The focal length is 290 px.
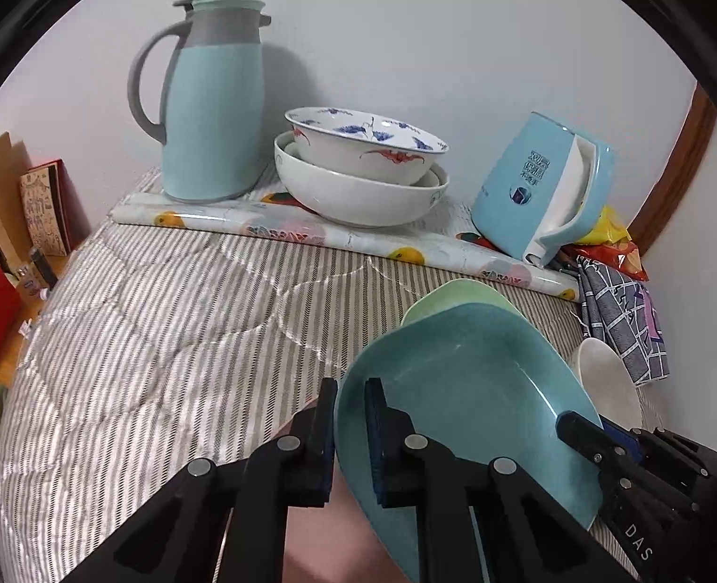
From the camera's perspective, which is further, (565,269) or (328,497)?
(565,269)

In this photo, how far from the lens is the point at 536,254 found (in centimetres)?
32.6

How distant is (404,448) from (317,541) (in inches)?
4.53

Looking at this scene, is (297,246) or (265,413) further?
(297,246)

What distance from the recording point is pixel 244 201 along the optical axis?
0.298m

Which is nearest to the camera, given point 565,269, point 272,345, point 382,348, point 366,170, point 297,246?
point 382,348

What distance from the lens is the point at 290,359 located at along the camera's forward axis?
0.200 meters

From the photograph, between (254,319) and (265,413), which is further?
(254,319)

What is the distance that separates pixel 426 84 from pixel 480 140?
0.122 m

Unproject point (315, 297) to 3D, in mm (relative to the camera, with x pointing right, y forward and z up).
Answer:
(-36, 241, -5)

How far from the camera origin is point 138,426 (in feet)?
0.444

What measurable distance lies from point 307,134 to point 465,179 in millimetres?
294

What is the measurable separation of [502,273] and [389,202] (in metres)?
0.156

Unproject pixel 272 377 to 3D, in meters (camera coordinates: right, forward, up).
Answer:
(-0.059, 0.188, -0.059)

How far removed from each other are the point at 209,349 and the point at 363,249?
0.167 m

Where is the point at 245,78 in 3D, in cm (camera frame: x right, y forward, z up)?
(-11.1, 21.9, 21.9)

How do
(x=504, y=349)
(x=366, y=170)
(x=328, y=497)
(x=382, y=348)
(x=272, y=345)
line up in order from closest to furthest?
1. (x=328, y=497)
2. (x=382, y=348)
3. (x=504, y=349)
4. (x=272, y=345)
5. (x=366, y=170)

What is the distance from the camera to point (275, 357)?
0.650ft

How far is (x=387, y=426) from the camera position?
0.084 m

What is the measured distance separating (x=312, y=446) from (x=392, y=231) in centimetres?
26.1

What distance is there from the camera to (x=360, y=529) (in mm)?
128

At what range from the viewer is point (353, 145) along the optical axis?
22.6 cm

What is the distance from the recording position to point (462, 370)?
0.146 meters
